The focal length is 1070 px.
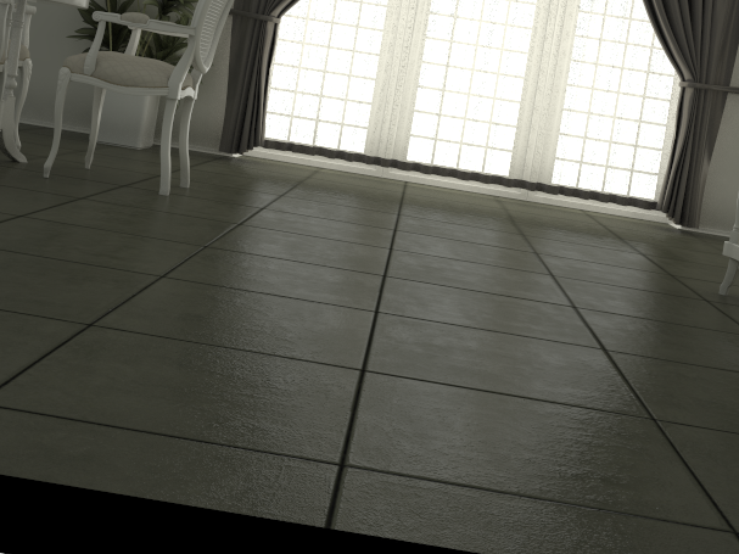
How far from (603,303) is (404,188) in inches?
130

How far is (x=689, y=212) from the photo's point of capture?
6802mm

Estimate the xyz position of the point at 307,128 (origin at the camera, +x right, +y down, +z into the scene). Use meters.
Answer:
(-0.41, -0.97, 7.02)

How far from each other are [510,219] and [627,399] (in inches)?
139

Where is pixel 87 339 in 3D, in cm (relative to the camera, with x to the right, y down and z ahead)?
(-57, 12, 222)

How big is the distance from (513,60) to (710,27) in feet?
4.12

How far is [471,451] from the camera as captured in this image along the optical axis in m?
1.92

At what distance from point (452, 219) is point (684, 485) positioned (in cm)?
359

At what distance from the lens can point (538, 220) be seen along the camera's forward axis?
609cm

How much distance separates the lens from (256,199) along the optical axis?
501 centimetres

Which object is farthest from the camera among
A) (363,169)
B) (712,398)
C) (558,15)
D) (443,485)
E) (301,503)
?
(363,169)

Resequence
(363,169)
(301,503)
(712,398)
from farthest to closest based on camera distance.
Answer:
(363,169)
(712,398)
(301,503)

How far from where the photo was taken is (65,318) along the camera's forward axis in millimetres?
2355

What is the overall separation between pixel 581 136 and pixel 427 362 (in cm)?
473

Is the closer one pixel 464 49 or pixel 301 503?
pixel 301 503

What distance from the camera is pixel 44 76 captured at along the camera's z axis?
710cm

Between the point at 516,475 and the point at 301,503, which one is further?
the point at 516,475

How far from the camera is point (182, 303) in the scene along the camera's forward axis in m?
2.66

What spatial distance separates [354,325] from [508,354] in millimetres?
384

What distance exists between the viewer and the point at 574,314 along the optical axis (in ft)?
11.0

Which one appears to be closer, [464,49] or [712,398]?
[712,398]

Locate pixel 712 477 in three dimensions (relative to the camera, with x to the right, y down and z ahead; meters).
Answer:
(0.61, 0.35, 1.98)

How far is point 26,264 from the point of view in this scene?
282 centimetres
